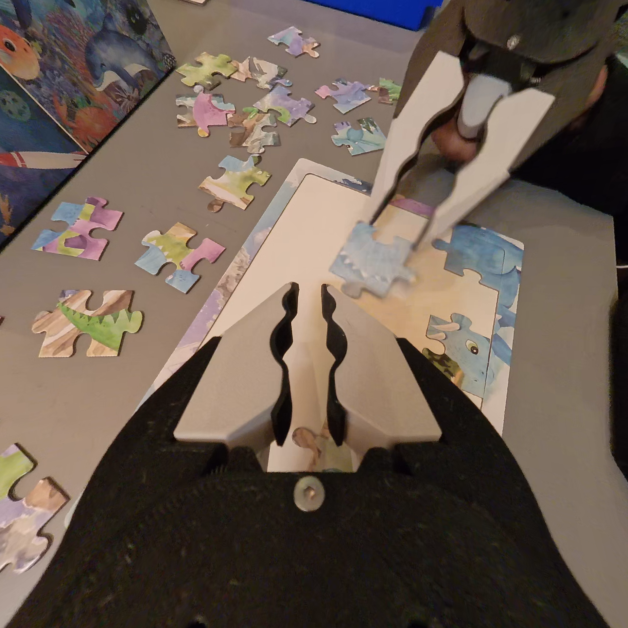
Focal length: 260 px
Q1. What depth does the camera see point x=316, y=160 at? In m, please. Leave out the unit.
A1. 0.249

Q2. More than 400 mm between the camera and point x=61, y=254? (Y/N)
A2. N

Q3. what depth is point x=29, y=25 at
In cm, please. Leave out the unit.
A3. 17.8

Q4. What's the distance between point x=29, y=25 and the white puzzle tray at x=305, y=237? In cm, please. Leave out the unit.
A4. 23.1

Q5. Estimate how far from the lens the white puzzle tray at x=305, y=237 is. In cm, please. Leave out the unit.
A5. 21.4

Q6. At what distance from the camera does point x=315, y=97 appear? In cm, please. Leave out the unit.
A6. 28.5

